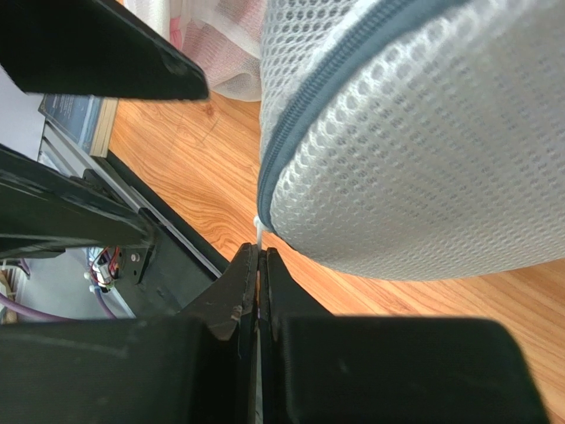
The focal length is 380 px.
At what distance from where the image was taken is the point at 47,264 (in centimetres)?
63.2

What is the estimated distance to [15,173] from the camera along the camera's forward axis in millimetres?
76

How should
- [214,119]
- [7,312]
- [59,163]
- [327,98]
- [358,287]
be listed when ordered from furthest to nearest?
[7,312]
[59,163]
[214,119]
[358,287]
[327,98]

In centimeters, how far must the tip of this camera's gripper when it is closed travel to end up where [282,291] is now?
5.3

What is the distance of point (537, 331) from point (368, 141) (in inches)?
7.11

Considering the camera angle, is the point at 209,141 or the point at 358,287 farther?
the point at 209,141

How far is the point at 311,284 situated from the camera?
0.978 ft

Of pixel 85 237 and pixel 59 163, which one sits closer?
pixel 85 237

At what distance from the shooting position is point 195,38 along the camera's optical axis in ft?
0.870

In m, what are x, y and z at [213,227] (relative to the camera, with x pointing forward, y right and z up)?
(0.373, -0.069, -0.015)

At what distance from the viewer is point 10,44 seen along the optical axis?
0.122 m

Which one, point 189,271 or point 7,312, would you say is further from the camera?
point 7,312

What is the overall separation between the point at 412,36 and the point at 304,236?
0.216 ft

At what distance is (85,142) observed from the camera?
0.510 meters

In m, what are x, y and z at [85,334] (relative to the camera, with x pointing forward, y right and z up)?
(0.033, -0.018, -0.011)

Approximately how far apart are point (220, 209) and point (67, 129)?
0.342 m

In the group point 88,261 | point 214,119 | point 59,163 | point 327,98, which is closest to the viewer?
point 327,98

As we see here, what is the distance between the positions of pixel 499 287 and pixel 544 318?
0.025 m

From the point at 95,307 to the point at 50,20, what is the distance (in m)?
0.484

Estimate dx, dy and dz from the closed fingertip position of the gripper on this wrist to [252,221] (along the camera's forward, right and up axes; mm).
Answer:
(189, -18, 8)

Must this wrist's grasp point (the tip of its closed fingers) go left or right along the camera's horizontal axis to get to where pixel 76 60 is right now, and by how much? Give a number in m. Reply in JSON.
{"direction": "left", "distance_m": 0.061}

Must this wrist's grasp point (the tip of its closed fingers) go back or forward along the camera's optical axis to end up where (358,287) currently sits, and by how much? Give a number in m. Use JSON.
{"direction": "forward", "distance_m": 0.124}

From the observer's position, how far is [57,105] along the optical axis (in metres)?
0.576

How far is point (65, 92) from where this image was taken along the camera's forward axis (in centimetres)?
13.7

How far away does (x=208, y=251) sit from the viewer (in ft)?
1.237

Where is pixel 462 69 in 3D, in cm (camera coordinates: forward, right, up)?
(7.7, 3.6, 2.9)
